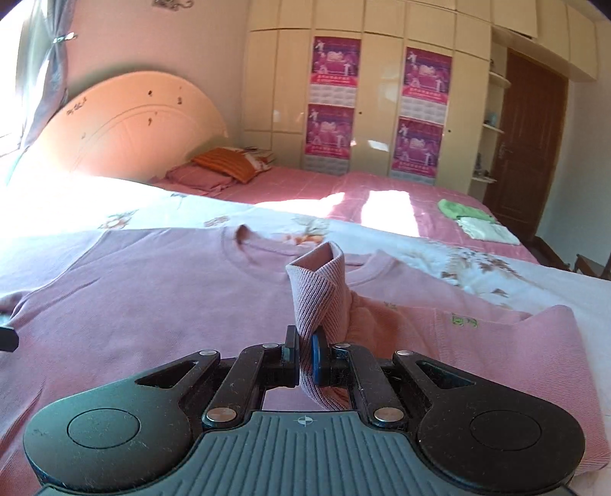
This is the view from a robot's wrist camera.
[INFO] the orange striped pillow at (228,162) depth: 1.6 m.
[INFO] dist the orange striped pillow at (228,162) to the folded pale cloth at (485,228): 1.4 m.
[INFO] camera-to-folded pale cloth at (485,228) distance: 1.1 m.
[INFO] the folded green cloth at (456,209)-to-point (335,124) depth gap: 0.9 m.
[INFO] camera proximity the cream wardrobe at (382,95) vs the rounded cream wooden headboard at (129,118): The rounded cream wooden headboard.
